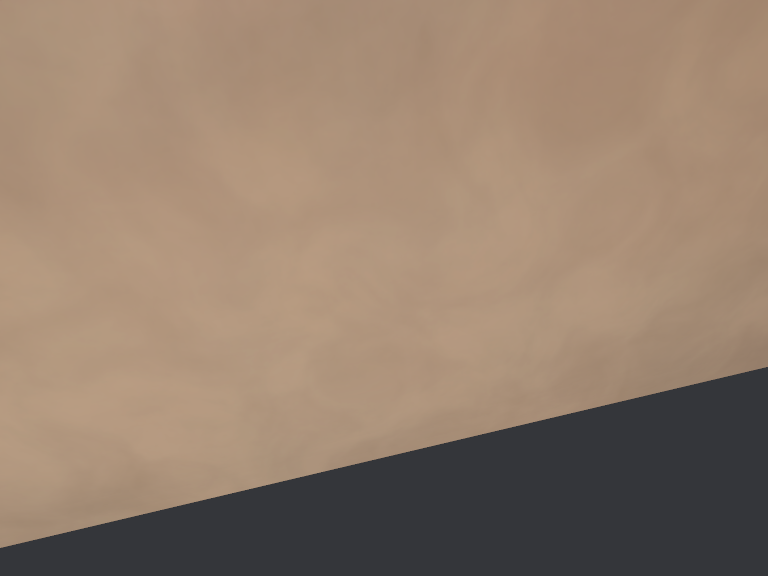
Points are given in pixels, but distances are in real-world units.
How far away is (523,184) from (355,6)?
583 mm

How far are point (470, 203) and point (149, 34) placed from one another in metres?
0.775

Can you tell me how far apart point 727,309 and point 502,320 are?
100.8 centimetres

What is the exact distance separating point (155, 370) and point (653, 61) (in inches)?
60.72

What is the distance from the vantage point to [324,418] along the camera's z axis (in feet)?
4.453

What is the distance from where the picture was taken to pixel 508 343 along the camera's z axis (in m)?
1.350

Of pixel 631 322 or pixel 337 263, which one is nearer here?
pixel 337 263

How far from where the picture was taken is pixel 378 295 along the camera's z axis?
3.659 ft

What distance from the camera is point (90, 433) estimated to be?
1.166 meters

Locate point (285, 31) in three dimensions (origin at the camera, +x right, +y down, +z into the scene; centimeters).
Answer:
(-19.1, -49.7, 73.1)

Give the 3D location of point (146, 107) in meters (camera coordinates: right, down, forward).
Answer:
(-0.472, -0.359, 0.749)

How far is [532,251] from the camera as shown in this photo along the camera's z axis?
1148 mm

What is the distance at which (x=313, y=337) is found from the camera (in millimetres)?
1148

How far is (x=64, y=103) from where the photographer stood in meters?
0.718

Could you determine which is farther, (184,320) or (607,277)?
(607,277)

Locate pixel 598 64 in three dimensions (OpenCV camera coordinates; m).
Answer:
(0.506, -0.527, 0.890)

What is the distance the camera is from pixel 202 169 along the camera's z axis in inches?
32.72

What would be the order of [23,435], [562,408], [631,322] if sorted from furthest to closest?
[562,408]
[631,322]
[23,435]

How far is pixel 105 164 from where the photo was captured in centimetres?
78.7

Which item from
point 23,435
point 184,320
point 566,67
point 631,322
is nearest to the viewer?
point 566,67

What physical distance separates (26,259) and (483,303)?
119.5cm

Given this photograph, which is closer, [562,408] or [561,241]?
[561,241]

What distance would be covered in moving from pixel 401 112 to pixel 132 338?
91.1 centimetres
